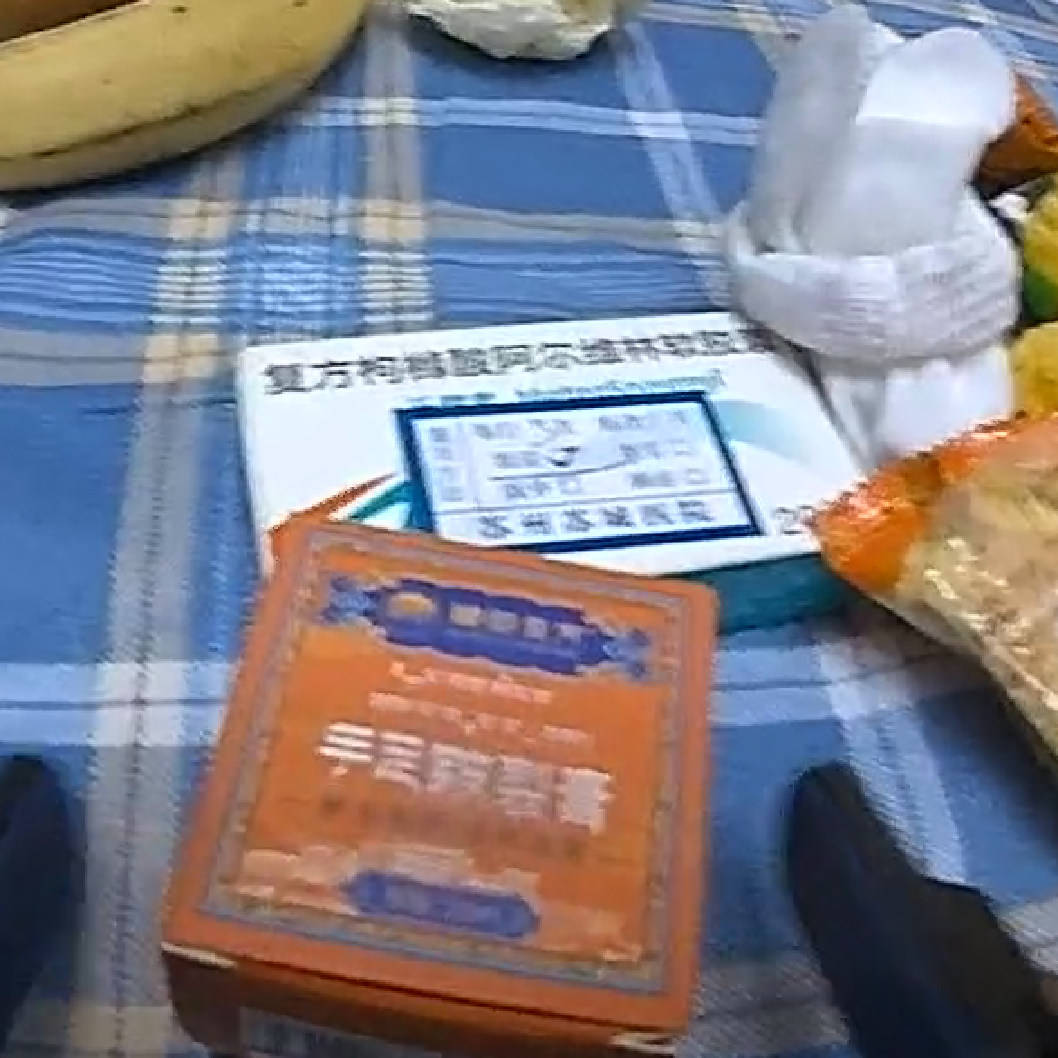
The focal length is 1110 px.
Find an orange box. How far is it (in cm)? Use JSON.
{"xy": [441, 878], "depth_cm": 8.5}
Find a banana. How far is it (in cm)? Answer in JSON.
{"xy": [150, 80], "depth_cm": 19.9}
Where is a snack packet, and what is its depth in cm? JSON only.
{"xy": [1022, 544], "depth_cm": 13.7}
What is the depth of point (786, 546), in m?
0.15
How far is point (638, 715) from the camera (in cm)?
9.7
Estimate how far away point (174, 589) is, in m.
0.15
